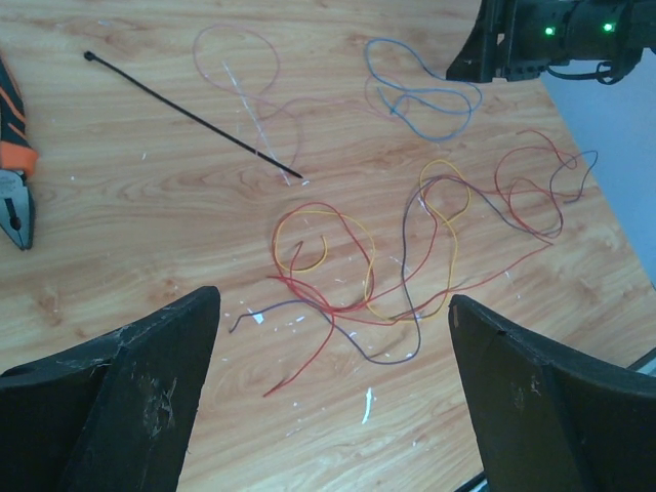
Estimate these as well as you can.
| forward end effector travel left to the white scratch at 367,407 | 5.2 centimeters. |
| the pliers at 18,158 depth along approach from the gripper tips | 18.0 centimeters. |
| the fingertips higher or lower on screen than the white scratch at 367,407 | Higher. |
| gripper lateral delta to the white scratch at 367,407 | 3.2 centimeters right. |
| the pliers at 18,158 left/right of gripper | Left. |
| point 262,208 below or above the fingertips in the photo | Above. |
